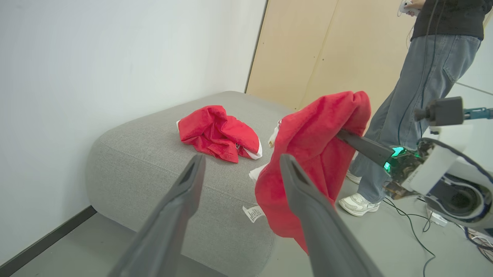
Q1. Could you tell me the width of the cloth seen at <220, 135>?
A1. approximately 11.1 centimetres

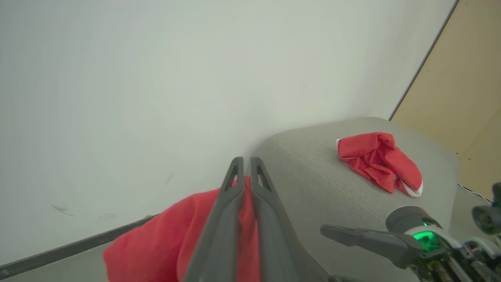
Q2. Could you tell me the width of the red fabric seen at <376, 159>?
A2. approximately 11.4 centimetres

